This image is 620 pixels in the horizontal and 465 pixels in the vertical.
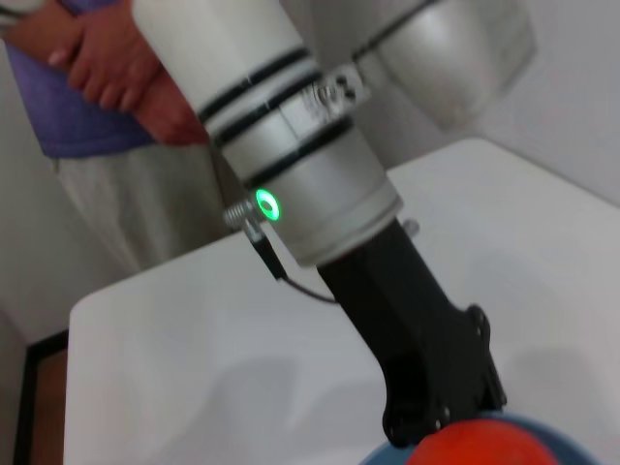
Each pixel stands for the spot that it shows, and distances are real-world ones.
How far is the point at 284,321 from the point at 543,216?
0.946 feet

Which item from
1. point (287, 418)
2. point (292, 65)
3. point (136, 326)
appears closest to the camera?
point (292, 65)

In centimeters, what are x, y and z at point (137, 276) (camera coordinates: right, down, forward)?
(-22.3, 5.3, 73.0)

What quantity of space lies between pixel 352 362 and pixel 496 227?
0.738 feet

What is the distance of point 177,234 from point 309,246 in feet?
2.475

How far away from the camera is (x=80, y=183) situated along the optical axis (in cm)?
92.4

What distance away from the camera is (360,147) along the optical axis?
29.3 centimetres

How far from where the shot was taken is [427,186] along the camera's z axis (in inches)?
28.51

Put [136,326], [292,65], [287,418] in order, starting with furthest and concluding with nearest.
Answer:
[136,326], [287,418], [292,65]

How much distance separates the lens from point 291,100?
0.274 m

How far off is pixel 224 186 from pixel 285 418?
23.72 inches

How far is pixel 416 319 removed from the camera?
0.306 m

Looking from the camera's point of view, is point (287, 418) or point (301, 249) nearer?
point (301, 249)

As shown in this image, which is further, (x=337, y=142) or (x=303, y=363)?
(x=303, y=363)

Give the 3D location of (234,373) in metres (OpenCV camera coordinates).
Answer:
(-0.075, 0.128, 0.539)

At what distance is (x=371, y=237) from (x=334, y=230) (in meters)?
0.019

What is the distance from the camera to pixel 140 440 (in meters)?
0.503

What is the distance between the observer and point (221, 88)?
0.275 m

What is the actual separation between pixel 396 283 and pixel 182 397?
309 mm

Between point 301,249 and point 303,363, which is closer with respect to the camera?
point 301,249

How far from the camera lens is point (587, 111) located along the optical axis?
580 millimetres

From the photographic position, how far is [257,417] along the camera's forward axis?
48.7 centimetres

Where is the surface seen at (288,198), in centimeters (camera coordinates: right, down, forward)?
(-1.4, -1.7, 28.5)
